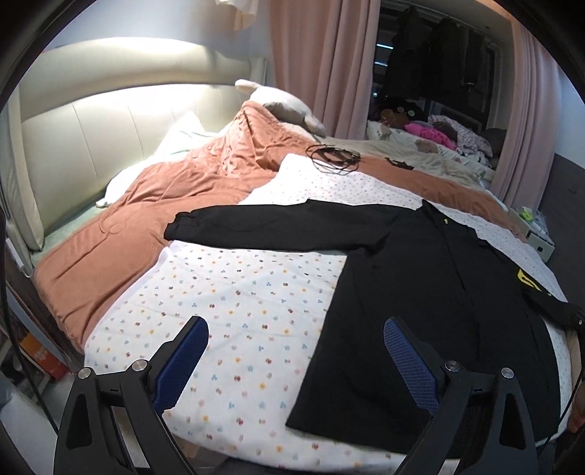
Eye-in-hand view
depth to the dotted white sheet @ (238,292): 34 cm
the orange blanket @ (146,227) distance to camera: 47 cm
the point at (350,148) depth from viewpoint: 116 cm
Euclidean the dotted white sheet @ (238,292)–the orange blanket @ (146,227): 33 cm
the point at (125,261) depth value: 36 cm
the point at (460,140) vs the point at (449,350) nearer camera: the point at (449,350)
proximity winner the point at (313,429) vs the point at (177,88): the point at (313,429)
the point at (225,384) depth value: 22 cm
